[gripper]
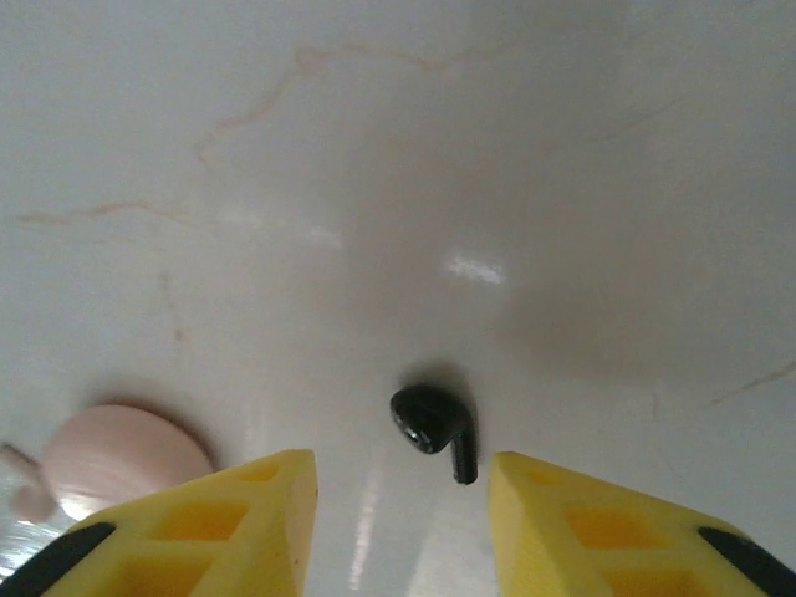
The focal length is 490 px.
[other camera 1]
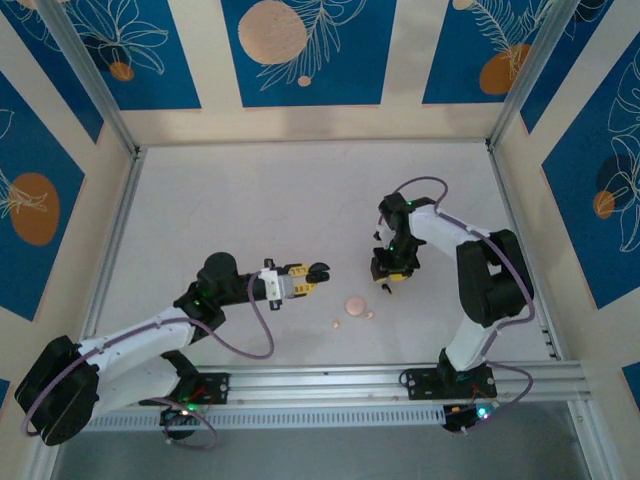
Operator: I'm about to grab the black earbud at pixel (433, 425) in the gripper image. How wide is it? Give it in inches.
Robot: Approximately 0.6 inches.
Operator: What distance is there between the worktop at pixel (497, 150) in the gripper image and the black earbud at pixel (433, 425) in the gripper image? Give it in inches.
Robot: Straight line: 2.4 inches.
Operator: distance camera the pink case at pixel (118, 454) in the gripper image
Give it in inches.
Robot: About 5.1 inches from the camera.
